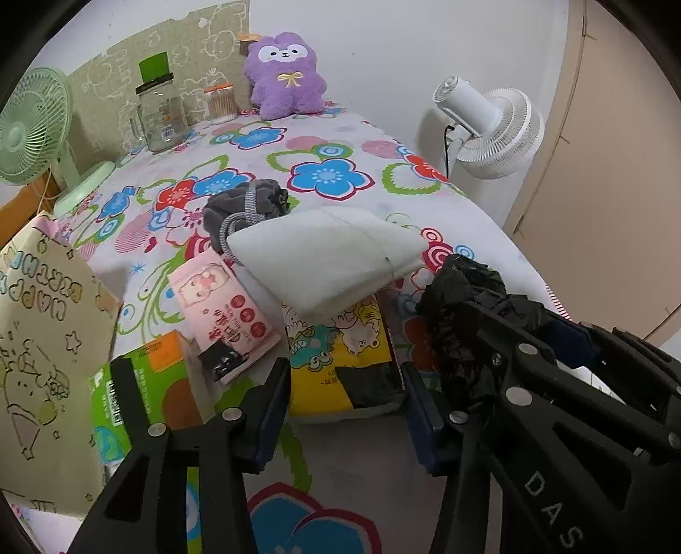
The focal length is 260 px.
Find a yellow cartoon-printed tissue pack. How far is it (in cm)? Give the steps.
Location: (344, 368)
Edges: (290, 365), (392, 353)
Span in the image = sqrt((392 - 290)^2 + (365 - 353)^2) = 103 px
Actual span ≈ 4.3 cm
Depth = focal length * actual span / span in the image = 260 * 4.3 / 103 = 10.9 cm
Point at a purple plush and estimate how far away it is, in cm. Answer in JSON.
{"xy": [296, 89], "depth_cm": 33.8}
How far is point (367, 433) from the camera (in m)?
0.110
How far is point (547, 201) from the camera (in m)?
0.794
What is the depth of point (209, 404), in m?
0.109
